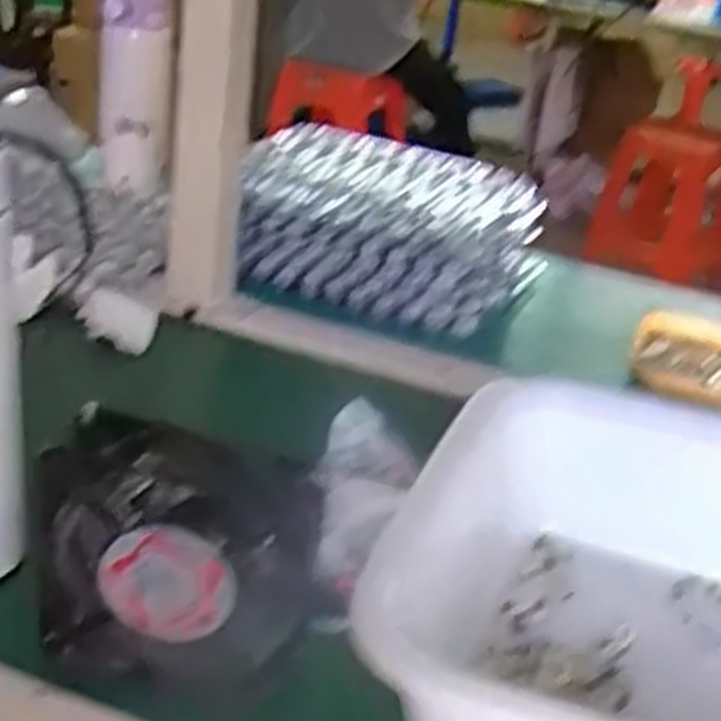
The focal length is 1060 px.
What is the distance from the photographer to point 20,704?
1.544 ft

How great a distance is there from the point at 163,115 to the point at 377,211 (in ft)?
0.94

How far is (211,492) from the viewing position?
18.84 inches

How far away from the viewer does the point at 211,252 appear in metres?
0.90

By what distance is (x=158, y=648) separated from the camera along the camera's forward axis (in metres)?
0.51

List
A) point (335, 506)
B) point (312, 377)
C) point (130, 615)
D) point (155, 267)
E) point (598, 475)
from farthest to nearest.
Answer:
point (155, 267), point (312, 377), point (598, 475), point (335, 506), point (130, 615)

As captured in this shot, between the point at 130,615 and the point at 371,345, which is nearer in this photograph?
the point at 130,615

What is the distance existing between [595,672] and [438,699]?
0.15 meters

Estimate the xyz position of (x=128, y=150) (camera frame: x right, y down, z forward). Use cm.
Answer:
(-22.9, -20.8, 106.2)

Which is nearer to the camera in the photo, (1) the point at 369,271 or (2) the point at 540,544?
(2) the point at 540,544

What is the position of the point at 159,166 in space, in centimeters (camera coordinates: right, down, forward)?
(-20.3, -19.7, 108.7)

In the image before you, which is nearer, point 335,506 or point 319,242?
point 335,506

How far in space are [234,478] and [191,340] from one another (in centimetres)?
36.6

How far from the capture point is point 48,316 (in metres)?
0.83

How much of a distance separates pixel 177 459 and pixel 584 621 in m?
0.25

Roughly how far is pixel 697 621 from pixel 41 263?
0.58 metres

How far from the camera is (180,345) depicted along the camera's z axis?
32.44 inches

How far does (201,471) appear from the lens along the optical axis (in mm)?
477

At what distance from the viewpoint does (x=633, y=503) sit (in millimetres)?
644

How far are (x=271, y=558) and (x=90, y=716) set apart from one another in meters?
0.10

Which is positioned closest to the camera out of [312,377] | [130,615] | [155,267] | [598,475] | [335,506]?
[130,615]

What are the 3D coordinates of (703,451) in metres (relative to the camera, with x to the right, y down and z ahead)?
(0.208, 0.055, 0.637)

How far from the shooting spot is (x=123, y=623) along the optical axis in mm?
499
